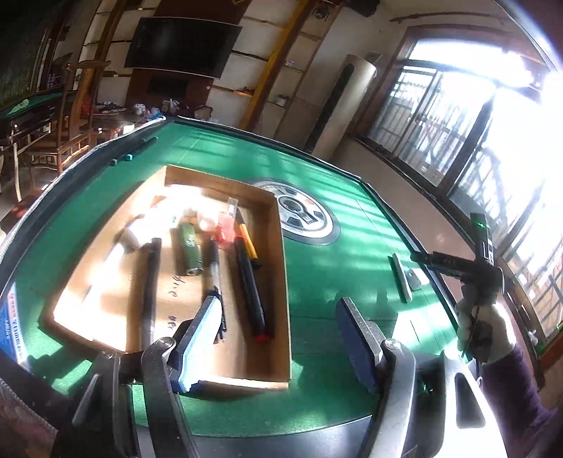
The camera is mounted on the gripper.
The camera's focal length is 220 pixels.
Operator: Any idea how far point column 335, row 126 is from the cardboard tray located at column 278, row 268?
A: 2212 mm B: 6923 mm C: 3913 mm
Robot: A
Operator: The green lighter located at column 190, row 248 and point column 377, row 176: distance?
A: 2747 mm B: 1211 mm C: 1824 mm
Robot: C
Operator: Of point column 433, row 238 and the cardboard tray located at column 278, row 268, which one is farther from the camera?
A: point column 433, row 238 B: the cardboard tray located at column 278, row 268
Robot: A
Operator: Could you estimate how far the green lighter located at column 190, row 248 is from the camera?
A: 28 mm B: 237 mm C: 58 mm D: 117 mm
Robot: B
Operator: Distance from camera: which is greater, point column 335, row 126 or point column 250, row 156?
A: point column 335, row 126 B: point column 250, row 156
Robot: A
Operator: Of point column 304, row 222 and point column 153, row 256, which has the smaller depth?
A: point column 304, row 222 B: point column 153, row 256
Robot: B
